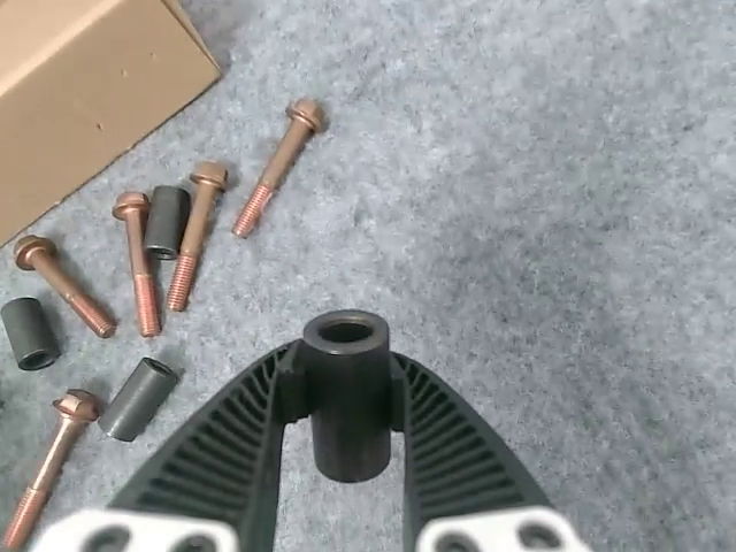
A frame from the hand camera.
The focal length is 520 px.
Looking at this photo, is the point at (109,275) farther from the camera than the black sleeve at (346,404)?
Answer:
Yes
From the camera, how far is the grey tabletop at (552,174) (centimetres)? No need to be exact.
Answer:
23 centimetres
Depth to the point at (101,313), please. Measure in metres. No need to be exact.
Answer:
0.26 metres
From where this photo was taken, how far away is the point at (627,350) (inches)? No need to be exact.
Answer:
8 inches
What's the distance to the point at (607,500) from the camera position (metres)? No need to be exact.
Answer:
0.19 metres
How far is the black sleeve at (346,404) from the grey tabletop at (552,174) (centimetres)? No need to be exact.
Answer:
16 centimetres
